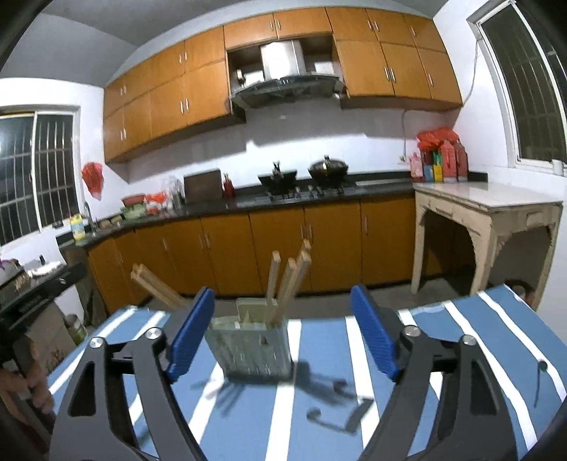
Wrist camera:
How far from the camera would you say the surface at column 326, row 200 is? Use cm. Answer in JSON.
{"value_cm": 139.5}
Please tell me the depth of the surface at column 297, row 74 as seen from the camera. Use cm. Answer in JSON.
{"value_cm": 128.2}
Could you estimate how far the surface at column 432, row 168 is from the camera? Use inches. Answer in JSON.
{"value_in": 60.8}
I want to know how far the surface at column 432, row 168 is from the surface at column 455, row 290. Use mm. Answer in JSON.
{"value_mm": 1045}
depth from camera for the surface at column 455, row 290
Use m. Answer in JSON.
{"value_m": 1.246}
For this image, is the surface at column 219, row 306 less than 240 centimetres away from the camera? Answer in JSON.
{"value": true}
